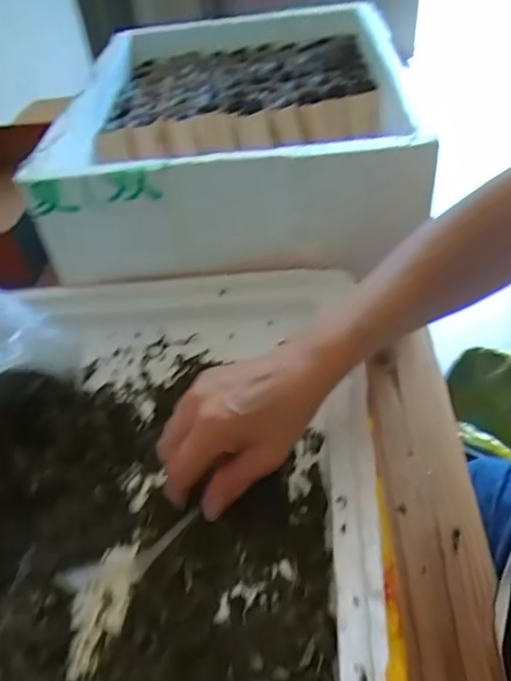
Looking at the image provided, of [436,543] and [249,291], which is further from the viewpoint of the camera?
[249,291]

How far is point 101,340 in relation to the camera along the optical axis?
0.515m

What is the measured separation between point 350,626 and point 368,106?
0.607 metres

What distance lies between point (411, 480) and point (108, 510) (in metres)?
0.222

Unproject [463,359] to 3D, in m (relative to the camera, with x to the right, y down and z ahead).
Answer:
(0.353, 0.032, 0.928)

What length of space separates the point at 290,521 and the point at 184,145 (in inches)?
19.04

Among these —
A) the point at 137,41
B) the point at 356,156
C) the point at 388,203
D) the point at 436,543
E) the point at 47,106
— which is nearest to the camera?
the point at 436,543

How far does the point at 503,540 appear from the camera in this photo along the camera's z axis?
418 millimetres

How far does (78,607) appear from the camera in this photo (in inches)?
13.48

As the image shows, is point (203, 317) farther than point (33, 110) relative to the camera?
No

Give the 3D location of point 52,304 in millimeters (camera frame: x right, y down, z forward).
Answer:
(-198, -35, 527)

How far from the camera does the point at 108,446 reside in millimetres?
422

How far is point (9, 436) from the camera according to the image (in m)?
0.388

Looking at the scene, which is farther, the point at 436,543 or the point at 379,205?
the point at 379,205

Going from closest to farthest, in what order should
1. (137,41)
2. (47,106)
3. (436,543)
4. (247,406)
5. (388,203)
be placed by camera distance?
(247,406)
(436,543)
(388,203)
(137,41)
(47,106)

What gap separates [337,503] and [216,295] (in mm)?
235

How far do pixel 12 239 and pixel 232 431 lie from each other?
1.392 feet

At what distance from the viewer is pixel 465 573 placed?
1.174 ft

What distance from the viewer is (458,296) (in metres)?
0.382

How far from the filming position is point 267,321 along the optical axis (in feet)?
1.674

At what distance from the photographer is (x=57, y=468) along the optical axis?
0.399 m

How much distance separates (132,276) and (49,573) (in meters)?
0.280

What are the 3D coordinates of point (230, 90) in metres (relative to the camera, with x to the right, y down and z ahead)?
(-0.033, -0.332, 0.721)
